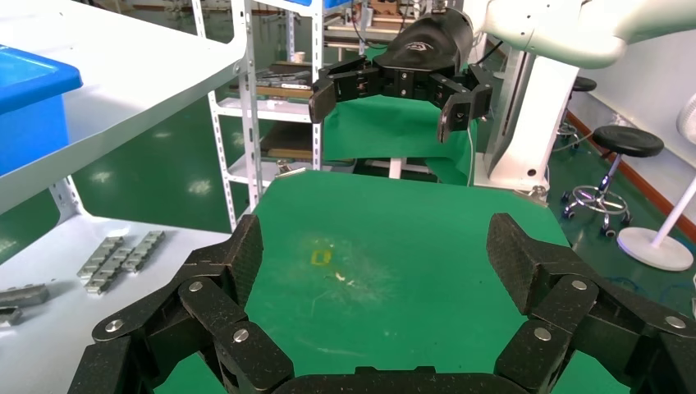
Is the surface at (70, 38) more remote from the camera than the surface at (131, 162)? -> No
Let me know the depth of the surface at (113, 199). Report lengths in m. Number only. -> 2.1
Next, the distance between the surface at (113, 199) and the surface at (114, 355). Report lengths in m. Number only. -> 2.5
